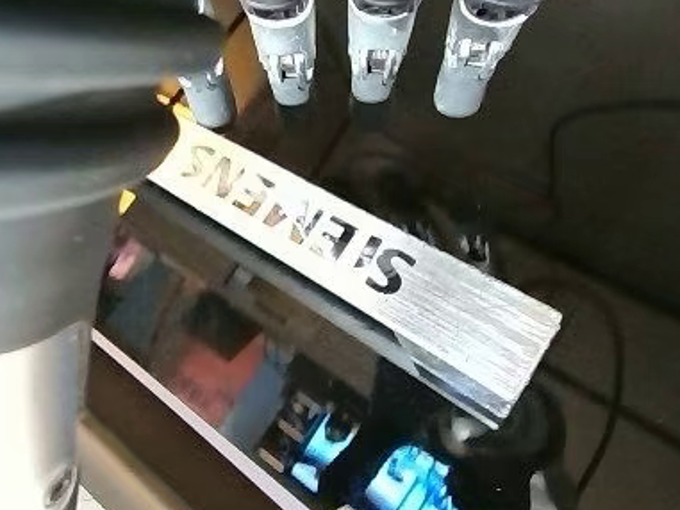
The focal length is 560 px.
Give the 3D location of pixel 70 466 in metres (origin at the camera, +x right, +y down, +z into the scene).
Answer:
(-0.050, 0.039, 0.099)

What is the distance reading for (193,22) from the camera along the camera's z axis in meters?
0.062

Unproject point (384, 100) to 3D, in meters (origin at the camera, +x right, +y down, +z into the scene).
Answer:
(0.014, -0.049, 0.185)

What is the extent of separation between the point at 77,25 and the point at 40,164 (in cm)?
1.4

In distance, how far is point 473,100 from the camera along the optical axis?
17.3 centimetres

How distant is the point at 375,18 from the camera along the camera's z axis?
146 millimetres

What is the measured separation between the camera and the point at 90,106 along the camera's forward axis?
0.060 metres

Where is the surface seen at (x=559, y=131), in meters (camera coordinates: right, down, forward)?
(0.098, -0.055, 0.267)

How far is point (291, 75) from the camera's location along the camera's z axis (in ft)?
0.564

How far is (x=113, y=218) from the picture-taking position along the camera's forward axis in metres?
0.072

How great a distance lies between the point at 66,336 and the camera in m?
0.074

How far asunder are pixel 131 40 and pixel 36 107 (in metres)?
0.012

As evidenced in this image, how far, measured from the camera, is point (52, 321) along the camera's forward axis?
0.071m

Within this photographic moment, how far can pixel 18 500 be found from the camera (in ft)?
0.269
